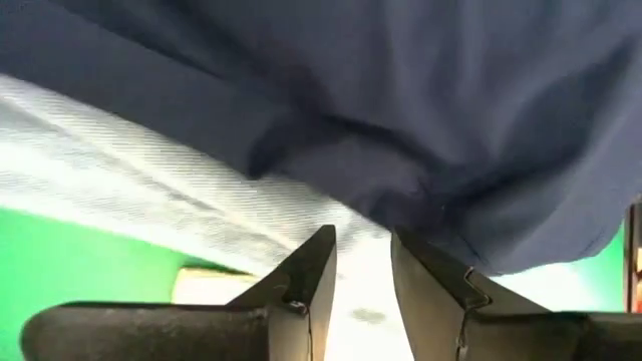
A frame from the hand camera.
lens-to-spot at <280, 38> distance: 9.5 centimeters
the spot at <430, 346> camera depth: 7.1 centimeters
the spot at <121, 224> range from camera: 11.1 centimeters
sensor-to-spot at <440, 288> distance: 6.5 centimeters
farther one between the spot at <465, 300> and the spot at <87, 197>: the spot at <87, 197>
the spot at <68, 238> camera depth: 14.1 centimeters
